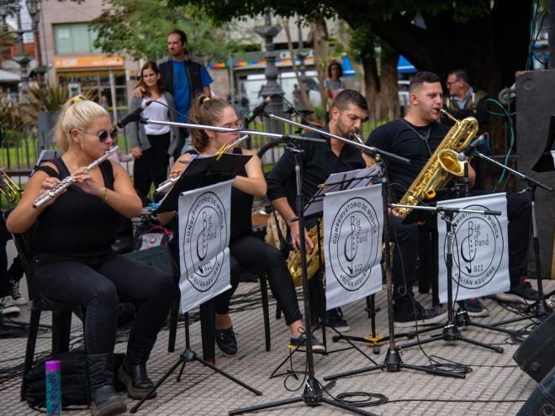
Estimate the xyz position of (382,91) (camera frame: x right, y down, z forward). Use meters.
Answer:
(3.14, -3.51, 27.09)

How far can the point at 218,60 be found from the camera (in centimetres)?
3622

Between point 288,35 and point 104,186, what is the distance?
2513 cm

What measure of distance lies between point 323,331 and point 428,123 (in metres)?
2.11

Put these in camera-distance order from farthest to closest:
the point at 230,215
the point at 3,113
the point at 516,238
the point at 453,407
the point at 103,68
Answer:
the point at 103,68, the point at 3,113, the point at 516,238, the point at 230,215, the point at 453,407

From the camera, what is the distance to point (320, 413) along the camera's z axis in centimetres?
482

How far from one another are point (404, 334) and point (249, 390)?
1.42 m

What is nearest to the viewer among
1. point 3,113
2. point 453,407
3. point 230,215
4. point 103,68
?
point 453,407

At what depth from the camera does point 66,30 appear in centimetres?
5128

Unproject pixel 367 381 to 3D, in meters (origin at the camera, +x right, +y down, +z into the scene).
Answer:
(0.54, 1.03, 5.35)

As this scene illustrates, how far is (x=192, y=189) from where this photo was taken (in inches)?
201

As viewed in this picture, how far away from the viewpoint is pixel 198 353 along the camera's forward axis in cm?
618

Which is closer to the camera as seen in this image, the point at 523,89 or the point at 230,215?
the point at 230,215

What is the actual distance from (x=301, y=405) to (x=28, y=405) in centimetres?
156

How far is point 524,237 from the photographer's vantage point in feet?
23.4

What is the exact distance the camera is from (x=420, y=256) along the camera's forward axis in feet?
23.9

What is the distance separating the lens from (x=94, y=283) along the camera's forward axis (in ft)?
16.3

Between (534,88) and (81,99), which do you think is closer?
(81,99)

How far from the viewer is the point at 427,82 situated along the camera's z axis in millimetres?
6971

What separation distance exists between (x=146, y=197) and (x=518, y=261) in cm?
453

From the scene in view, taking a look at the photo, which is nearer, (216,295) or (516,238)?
(216,295)

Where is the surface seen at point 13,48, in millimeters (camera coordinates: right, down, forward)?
(-14767, -8950, 50637)

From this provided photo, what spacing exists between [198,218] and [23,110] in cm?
1468
